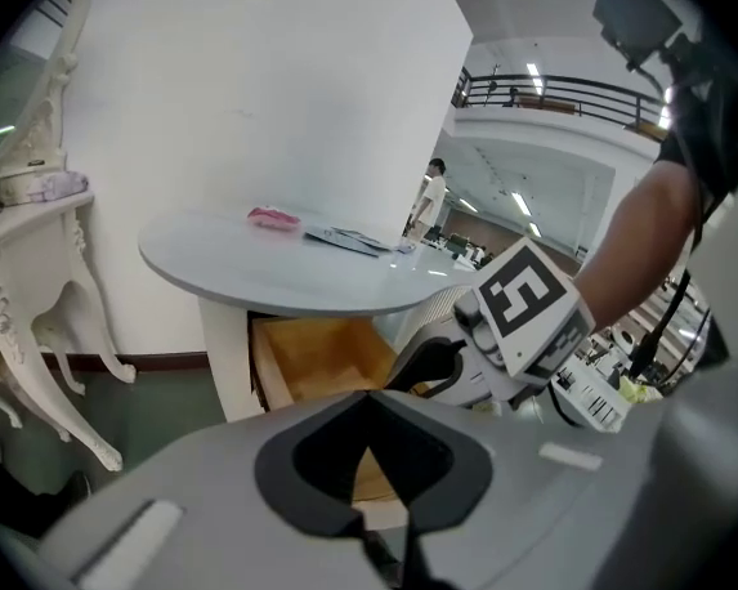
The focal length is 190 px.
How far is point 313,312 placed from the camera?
0.153 metres

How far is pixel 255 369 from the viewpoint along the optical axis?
29.7 centimetres

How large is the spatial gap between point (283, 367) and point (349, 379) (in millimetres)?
134

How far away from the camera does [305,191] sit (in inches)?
24.93

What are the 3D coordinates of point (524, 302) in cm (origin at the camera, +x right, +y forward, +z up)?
(10.3, 10.9, -0.4)

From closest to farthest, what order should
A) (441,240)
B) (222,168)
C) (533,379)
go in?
(533,379)
(222,168)
(441,240)

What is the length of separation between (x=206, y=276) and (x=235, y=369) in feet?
0.850

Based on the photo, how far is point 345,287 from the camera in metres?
0.208

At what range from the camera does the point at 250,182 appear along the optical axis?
0.515m

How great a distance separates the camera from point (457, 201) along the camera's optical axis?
4545mm

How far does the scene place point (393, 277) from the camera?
0.299m

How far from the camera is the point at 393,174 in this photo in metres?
0.784

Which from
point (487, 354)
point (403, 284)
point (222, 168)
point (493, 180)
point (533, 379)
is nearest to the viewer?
point (533, 379)

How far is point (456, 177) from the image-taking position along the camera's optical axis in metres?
4.108

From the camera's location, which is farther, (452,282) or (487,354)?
(452,282)

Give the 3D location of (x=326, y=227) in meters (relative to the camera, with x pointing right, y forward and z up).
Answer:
(-0.106, 0.468, 0.170)

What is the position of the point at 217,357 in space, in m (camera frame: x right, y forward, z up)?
(-0.320, 0.336, -0.130)

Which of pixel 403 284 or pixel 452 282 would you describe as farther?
pixel 452 282

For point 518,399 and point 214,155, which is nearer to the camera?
point 518,399

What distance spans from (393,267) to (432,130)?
0.869 m

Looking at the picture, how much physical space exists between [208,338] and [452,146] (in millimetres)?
3997

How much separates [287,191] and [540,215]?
5.687 metres

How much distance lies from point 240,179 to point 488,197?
5356 millimetres
